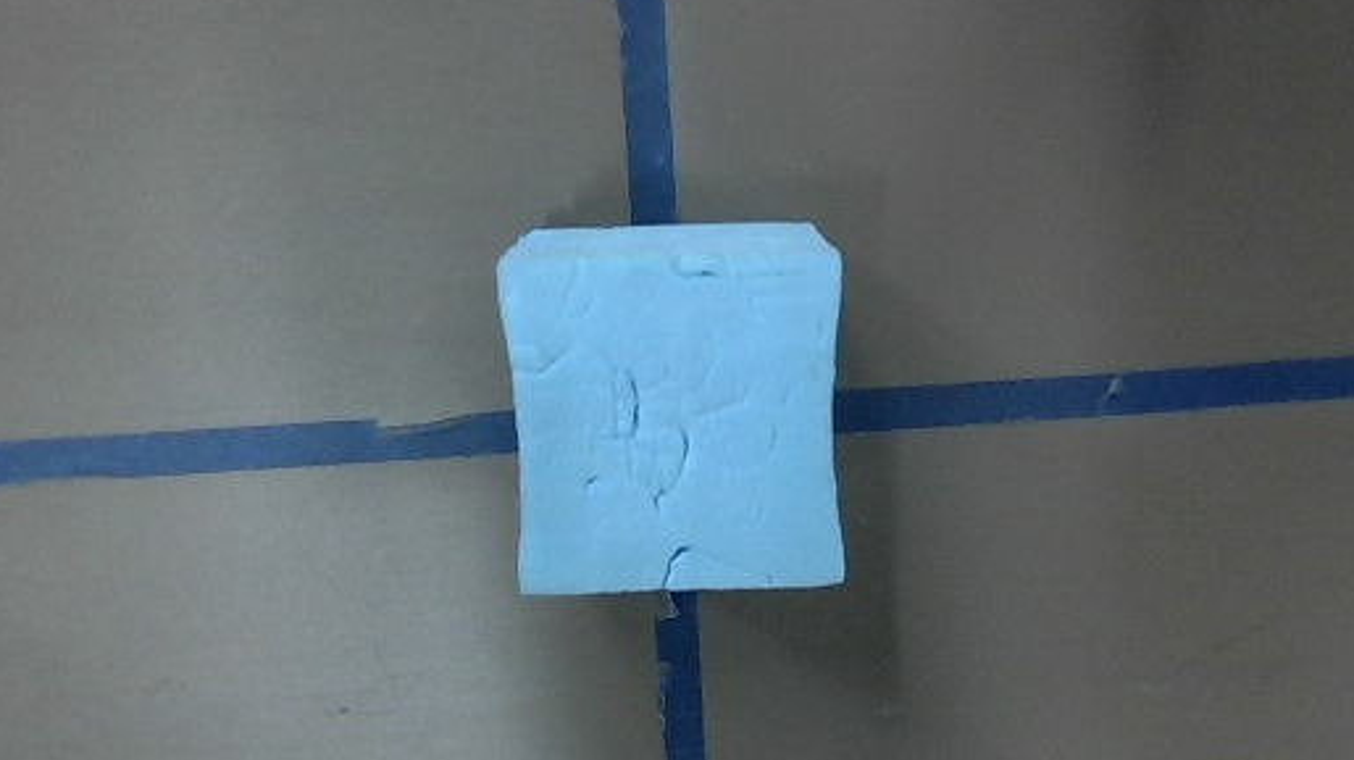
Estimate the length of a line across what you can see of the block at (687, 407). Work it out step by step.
Real size ≈ 5.4 cm
Endpoints: (517, 412), (833, 403)
Size in pixels = sqrt((833 - 517)^2 + (412 - 403)^2) = 316 px
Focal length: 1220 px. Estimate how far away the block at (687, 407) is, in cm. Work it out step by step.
Distance = focal length * real size / size in pixels = 1220 * 5.4 / 316 = 20.8 cm
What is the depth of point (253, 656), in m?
0.28
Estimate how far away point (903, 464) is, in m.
0.27
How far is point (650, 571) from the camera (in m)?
0.21
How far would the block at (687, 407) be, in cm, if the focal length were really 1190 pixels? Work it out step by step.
Distance = focal length * real size / size in pixels = 1190 * 5.4 / 316 = 20.3 cm
